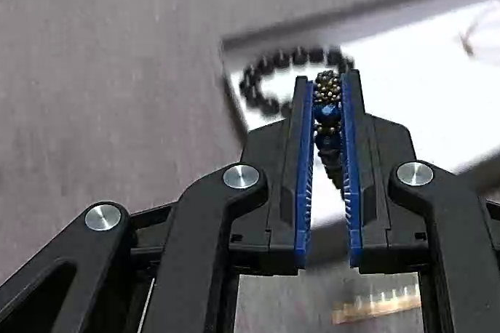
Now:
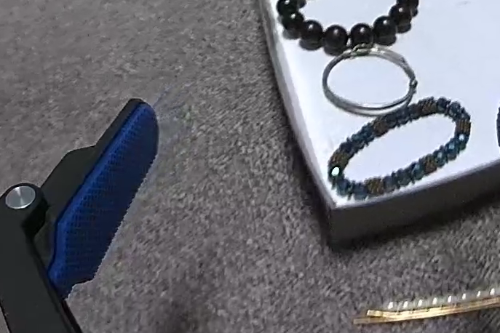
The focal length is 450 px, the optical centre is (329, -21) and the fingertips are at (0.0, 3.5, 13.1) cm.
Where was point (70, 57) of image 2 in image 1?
[60, 130]
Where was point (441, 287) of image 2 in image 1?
[398, 288]
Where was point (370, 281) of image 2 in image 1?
[341, 289]
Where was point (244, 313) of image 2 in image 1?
[244, 320]
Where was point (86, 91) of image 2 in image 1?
[80, 161]
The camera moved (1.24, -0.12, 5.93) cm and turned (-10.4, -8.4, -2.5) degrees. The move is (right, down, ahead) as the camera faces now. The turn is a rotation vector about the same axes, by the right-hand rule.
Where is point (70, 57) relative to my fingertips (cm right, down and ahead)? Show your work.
In image 1: (60, 130)
Lens distortion: too large to triangulate
Depth ≈ 26.4 cm
Right of the camera ≈ -17.4 cm
Down from the camera ≈ 5.3 cm
Offset = (right, down, depth) - fingertips = (-17.4, 5.3, 26.4) - (0.0, 3.5, 13.1) = (-17.4, 1.8, 13.3) cm
Would the fingertips close on that exact spot? no
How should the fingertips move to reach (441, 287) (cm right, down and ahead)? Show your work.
In image 1: (398, 288)
Lens distortion: large, but it has little effect on this depth
Without the rotation = (398, 288) rotated by (10.4, 8.4, 2.5) degrees = (446, 191)
Shift in y = 191 - 287 = -96 px
Pixels from centre = 191 - (-21) = 212 px
Depth = (focal length * move down - pixels from centre * move ahead) / shift = (450 * (-0.12) - 212 * 5.93) / (-96) = (-54 - 1257.16) / (-96) = -1311.16 / (-96) = 13.7 cm
Right of the camera ≈ 4.2 cm
Down from the camera ≈ 11.7 cm
Offset = (right, down, depth) - fingertips = (4.2, 11.7, 13.7) - (0.0, 3.5, 13.1) = (4.2, 8.2, 0.6) cm
Would the fingertips close on that exact spot? no
